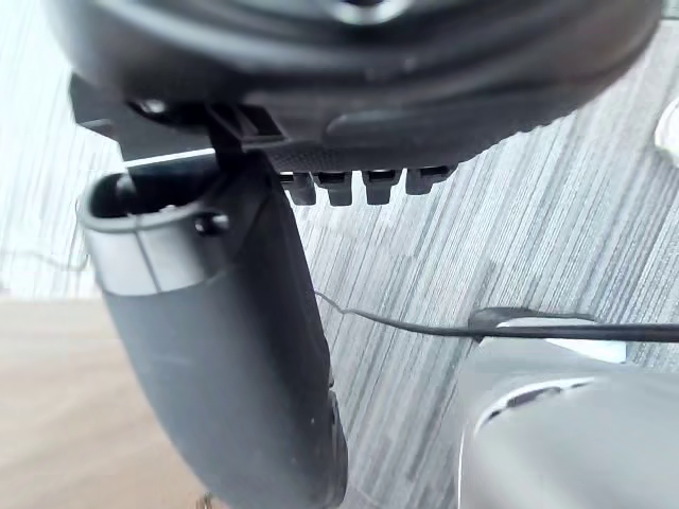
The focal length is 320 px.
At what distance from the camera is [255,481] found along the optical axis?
71 millimetres

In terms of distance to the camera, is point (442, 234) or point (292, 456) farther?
point (442, 234)

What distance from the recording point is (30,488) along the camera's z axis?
36.1 centimetres

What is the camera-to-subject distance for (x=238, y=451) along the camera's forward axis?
0.066m

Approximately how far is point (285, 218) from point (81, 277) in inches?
57.23

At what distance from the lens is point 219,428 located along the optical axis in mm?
63

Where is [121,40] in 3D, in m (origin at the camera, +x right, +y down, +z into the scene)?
(-0.029, -0.028, 0.041)

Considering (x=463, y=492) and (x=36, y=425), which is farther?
(x=36, y=425)

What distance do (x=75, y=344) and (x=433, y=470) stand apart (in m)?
0.620

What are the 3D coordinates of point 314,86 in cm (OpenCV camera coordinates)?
(-0.5, -2.6, 4.8)

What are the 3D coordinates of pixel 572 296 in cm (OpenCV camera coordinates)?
(37.8, 6.1, 53.7)

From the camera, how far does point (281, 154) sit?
67 mm

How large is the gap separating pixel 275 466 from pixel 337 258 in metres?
0.666

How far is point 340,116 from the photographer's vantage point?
0.179 ft

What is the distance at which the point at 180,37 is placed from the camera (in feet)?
0.133

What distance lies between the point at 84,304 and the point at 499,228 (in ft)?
2.117

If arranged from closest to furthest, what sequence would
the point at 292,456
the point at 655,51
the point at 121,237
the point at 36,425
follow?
the point at 121,237 < the point at 292,456 < the point at 36,425 < the point at 655,51

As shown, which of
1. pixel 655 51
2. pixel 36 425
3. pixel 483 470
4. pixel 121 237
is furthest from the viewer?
pixel 655 51

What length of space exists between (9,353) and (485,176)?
72.7 centimetres

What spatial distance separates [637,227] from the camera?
1.659 ft

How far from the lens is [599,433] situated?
10.9cm

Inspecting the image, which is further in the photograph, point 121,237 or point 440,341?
point 440,341

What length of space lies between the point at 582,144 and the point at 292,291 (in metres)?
0.665
